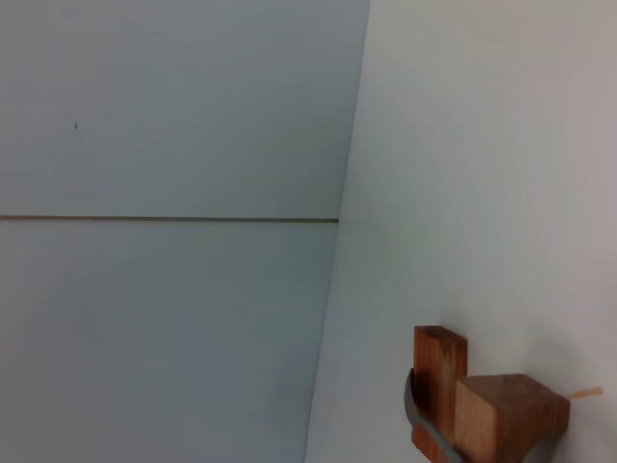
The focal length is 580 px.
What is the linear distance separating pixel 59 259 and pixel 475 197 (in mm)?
363

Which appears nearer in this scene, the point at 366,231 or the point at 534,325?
the point at 534,325

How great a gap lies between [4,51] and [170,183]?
150 millimetres

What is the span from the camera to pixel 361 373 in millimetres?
459

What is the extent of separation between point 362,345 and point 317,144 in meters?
0.17

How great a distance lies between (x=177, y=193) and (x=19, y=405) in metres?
0.26

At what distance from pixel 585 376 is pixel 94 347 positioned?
0.45 metres

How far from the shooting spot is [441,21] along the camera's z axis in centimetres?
32.5

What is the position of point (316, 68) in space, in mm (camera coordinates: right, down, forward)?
(1, -134, 474)

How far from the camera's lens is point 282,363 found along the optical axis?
23.27 inches

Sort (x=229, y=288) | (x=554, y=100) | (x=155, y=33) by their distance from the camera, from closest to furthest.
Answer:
(x=554, y=100) → (x=155, y=33) → (x=229, y=288)

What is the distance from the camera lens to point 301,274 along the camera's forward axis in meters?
0.55

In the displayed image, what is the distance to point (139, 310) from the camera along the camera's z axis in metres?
0.53

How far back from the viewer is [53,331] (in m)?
0.52

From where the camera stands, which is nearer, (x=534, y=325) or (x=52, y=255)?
(x=534, y=325)

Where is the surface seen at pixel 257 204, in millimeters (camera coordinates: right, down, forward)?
(-50, -25, 511)

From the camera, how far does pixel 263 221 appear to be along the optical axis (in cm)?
52.0

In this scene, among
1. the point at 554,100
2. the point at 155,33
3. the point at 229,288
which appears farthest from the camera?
the point at 229,288

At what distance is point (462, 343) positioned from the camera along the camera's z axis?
11.22 inches

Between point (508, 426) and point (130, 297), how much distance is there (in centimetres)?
39.3

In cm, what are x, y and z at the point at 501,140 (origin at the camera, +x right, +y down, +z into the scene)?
(8.2, -4.1, 25.9)

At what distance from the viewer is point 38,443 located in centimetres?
56.9
